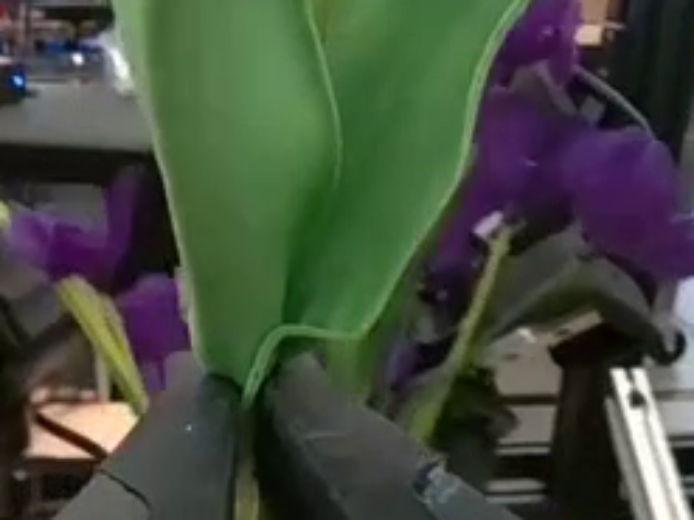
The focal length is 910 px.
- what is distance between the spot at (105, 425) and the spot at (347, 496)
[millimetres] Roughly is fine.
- 592 millimetres
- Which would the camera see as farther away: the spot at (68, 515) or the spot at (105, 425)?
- the spot at (105, 425)
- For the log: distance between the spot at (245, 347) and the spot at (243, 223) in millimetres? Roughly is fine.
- 15 millimetres
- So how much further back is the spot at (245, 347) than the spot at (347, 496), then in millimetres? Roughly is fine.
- 31 millimetres
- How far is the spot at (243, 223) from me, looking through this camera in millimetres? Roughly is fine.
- 98 millimetres
